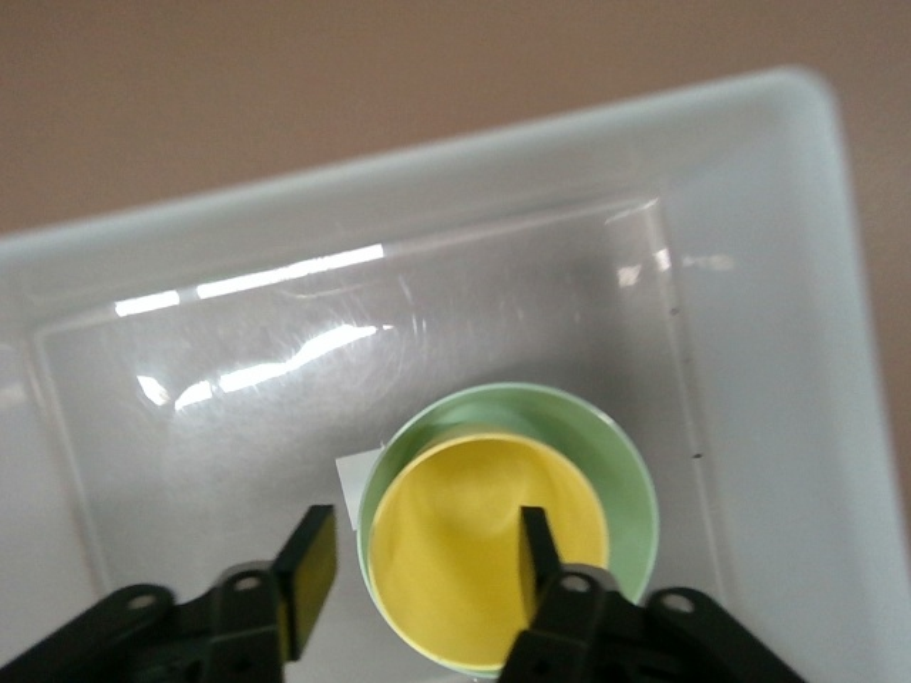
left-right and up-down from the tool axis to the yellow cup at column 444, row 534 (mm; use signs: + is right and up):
(3, -27)
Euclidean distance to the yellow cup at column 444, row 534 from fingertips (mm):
82
